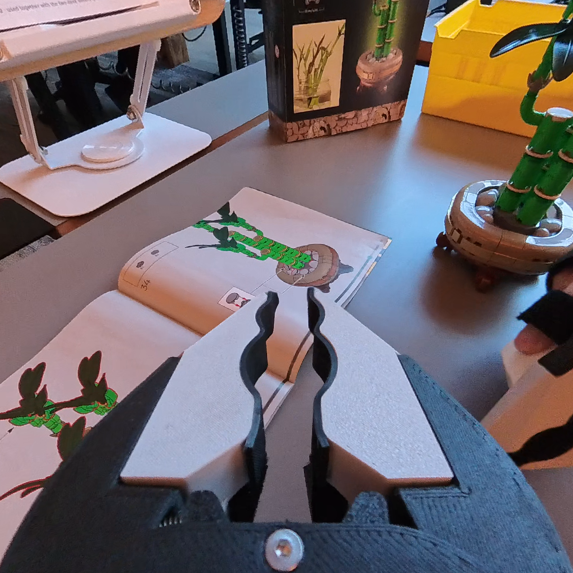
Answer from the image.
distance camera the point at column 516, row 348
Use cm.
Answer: 18.6
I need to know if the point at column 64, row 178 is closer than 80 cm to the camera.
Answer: yep
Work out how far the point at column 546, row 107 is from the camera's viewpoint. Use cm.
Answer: 44.2
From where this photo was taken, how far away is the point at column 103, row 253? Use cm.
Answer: 31.9
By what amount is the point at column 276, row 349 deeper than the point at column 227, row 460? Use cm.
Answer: 16.1
